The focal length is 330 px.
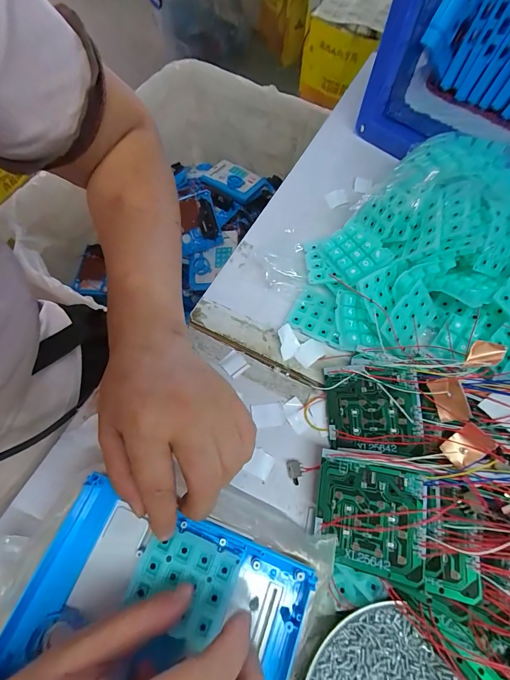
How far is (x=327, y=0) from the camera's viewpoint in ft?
3.869

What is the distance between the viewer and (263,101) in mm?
948

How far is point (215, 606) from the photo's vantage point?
0.641ft

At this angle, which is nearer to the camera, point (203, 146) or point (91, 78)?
point (91, 78)

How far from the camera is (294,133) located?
97.8cm

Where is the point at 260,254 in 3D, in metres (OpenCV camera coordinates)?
(0.007, -0.092, 0.353)

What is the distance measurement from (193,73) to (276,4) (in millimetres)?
953

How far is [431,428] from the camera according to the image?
239 mm

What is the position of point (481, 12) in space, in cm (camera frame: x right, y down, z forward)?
(28.1, -40.5, 41.0)

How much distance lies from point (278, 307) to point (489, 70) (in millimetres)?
445

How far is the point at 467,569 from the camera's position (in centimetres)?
19.9

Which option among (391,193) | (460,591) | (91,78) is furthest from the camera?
(391,193)

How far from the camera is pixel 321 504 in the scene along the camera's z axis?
0.241m

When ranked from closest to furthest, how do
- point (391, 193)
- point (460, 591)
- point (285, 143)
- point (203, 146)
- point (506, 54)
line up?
1. point (460, 591)
2. point (391, 193)
3. point (506, 54)
4. point (285, 143)
5. point (203, 146)

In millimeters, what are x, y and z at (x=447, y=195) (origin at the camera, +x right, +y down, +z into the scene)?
(170, -127, 290)

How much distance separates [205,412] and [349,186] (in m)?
0.344

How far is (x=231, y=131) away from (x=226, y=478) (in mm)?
1152

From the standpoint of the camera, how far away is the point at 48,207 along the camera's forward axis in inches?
35.60

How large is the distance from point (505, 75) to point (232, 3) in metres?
1.595

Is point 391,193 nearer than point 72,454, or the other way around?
point 72,454

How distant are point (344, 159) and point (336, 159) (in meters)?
0.011

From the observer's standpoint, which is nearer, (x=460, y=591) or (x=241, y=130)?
(x=460, y=591)

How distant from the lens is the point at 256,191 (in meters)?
1.005
